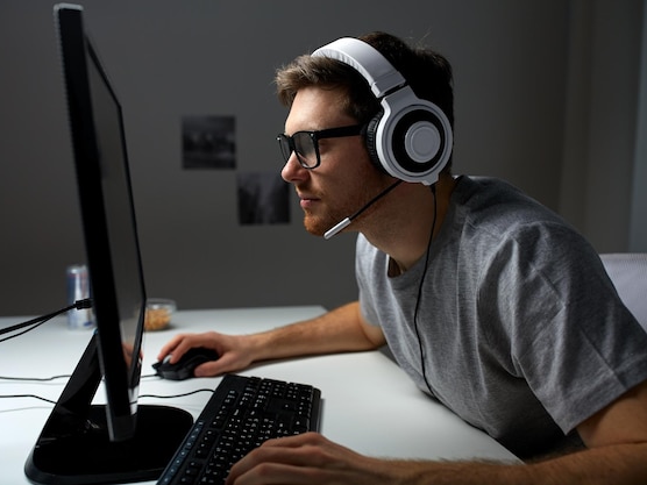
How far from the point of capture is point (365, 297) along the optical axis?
1.32 metres

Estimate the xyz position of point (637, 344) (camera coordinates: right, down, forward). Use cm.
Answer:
(36, 12, 71)

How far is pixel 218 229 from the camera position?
231cm

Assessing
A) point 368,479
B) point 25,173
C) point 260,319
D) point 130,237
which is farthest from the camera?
point 25,173

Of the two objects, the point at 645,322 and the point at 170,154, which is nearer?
the point at 645,322

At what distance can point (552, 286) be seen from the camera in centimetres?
76

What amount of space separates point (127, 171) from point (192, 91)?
1.41 metres

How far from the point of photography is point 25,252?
7.15ft

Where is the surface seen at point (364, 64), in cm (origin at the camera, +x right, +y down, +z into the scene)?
(6, -28, 95)

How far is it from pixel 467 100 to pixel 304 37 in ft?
2.27

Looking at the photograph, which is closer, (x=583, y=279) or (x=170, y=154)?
(x=583, y=279)

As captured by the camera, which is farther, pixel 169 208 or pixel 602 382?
pixel 169 208

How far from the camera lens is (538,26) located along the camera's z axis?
241 centimetres

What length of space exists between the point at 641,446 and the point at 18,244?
6.92 feet

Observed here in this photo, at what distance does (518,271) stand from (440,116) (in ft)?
0.94

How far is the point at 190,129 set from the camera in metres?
2.24

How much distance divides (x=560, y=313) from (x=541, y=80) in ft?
6.40

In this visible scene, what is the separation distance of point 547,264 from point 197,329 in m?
1.01

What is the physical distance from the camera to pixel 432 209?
3.33 ft

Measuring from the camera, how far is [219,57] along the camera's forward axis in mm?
2230

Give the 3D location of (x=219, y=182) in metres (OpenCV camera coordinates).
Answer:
(-0.40, -0.23, 2.29)

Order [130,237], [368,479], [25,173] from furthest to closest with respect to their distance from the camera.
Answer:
[25,173], [130,237], [368,479]

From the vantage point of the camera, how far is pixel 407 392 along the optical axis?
42.3 inches
